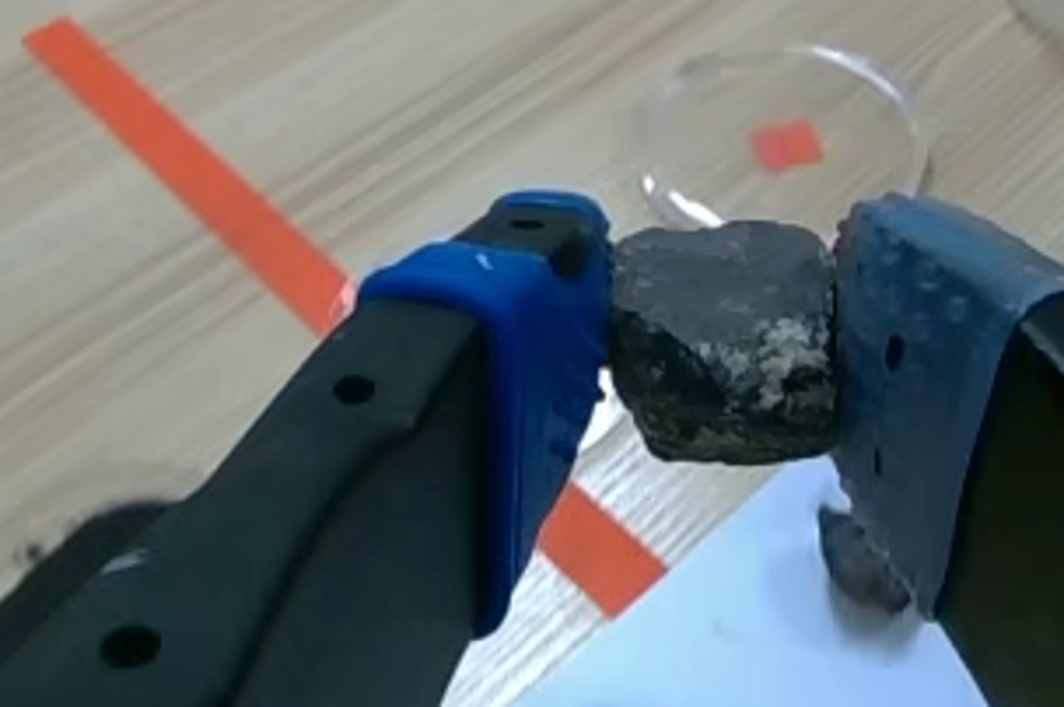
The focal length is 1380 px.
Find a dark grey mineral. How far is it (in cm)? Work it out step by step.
Location: (719, 334)
Opposite edges: (722, 229), (722, 460)
Apparent size = 460 - 229 = 231 px
Actual size ~ 2.4 cm
Depth = focal length * actual size / apparent size = 1380 * 2.4 / 231 = 14.3 cm
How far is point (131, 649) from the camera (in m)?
0.08
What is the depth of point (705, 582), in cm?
33.7
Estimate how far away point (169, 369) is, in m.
0.40
